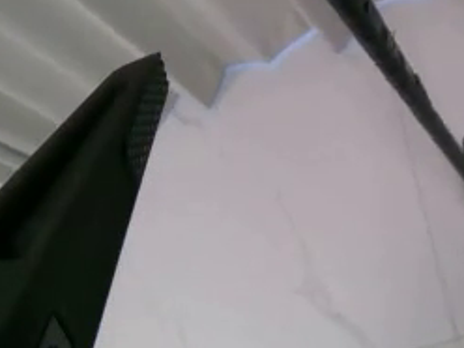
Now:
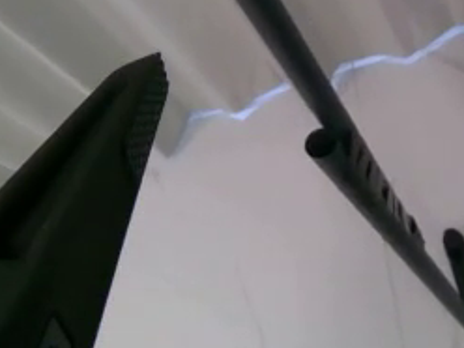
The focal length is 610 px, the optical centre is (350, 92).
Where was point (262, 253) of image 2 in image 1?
[300, 178]
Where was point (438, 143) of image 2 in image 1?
[454, 64]
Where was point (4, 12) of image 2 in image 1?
out of view
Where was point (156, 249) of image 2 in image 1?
[204, 186]
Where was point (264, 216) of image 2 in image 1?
[300, 146]
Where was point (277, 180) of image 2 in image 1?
[309, 114]
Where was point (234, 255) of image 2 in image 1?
[275, 183]
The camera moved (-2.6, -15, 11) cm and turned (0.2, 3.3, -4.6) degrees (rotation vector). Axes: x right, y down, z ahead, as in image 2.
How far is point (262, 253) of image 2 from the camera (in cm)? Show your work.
Match in image 1: (300, 178)
Lens distortion: small
Without the rotation = (300, 178) rotated by (-0.2, -3.3, 4.6) degrees = (258, 175)
Disparity in y = 175 - 253 = -78 px
Pixels from centre = 175 - 92 = 83 px
Depth = (focal length * move down - pixels from centre * move ahead) / disparity = (610 * (-15) - 83 * 11) / (-78) = (-9150 - 913) / (-78) = -10063 / (-78) = 129.0 cm
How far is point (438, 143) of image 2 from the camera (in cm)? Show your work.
Match in image 1: (454, 64)
Lens distortion: small
Without the rotation = (454, 64) rotated by (-0.2, -3.3, 4.6) degrees = (420, 73)
Disparity in y = 73 - 143 = -70 px
Pixels from centre = 73 - 92 = -19 px
Depth = (focal length * move down - pixels from centre * move ahead) / disparity = (610 * (-15) - (-19) * 11) / (-70) = (-9150 - (-209)) / (-70) = -8941 / (-70) = 127.7 cm
